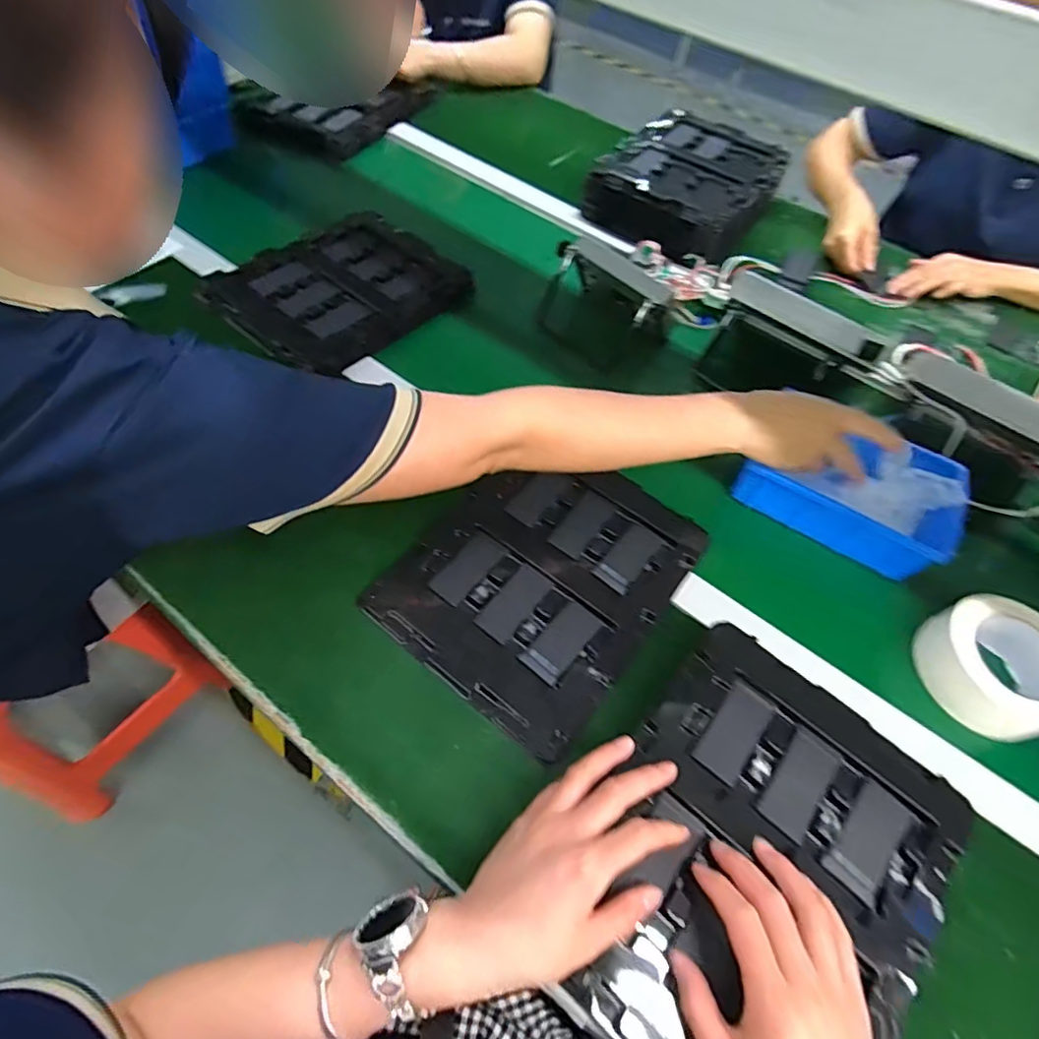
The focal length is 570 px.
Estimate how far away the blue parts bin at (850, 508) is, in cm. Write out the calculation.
Edge pixels: (747, 461), (948, 563)
Physical span: about 23.4 cm
Span in the image = sqrt((948 - 747)^2 + (563 - 461)^2) = 225 px
Distance from the camera = focal length * physical span / span in the image = 570 * 23.4 / 225 = 59.3 cm
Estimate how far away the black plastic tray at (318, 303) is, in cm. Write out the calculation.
Edge pixels: (199, 295), (472, 277)
Physical span: about 35.3 cm
Span in the image = sqrt((472 - 199)^2 + (295 - 277)^2) = 274 px
Distance from the camera = focal length * physical span / span in the image = 570 * 35.3 / 274 = 73.4 cm
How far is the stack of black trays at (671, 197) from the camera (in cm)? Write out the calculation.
Edge pixels: (602, 156), (758, 220)
Physical span: about 25.8 cm
Span in the image = sqrt((758 - 602)^2 + (220 - 156)^2) = 169 px
Distance from the camera = focal length * physical span / span in the image = 570 * 25.8 / 169 = 87.0 cm
